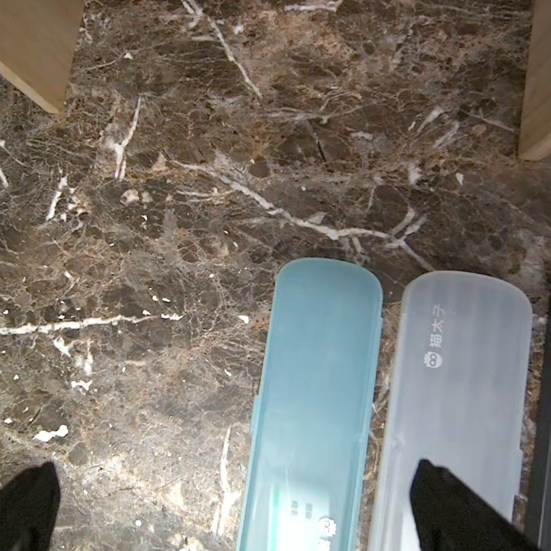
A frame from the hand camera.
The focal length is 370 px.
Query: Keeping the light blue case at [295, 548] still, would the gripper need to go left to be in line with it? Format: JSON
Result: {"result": false}
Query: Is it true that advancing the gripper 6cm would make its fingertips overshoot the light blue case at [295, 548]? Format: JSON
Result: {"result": false}
